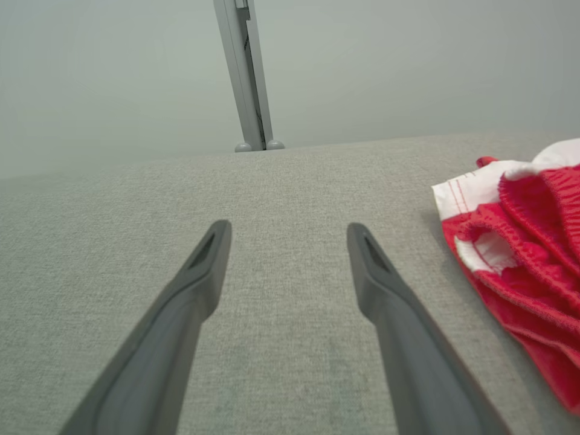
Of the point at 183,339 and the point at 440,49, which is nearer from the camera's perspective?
the point at 183,339

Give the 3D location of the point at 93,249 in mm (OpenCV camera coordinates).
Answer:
(-149, 24, 224)

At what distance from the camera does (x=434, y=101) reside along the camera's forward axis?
553 millimetres

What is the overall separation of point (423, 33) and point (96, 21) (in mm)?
565

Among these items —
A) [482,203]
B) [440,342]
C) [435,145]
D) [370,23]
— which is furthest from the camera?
[370,23]

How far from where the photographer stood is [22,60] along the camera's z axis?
546 mm

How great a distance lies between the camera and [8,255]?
0.755ft

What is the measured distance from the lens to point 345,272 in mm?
183

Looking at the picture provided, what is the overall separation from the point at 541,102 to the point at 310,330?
0.652 metres

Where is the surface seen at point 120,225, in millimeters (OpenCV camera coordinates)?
(-141, 6, 246)

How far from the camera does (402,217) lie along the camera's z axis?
8.61 inches

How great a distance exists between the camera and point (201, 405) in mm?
133

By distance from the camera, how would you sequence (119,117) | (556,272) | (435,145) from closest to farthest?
(556,272), (435,145), (119,117)

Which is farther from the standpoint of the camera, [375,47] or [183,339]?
[375,47]

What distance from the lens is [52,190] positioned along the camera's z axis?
32.5 cm

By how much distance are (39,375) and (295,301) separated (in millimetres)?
139

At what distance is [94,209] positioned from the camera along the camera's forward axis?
0.272 meters

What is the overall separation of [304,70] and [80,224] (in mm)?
449

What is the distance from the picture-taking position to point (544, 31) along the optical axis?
0.465m

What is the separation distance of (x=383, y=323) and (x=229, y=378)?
0.321 feet

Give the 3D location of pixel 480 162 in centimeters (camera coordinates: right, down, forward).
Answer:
(14.3, -4.1, 22.1)

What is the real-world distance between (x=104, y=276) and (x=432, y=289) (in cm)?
21.0

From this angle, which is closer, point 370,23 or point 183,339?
point 183,339
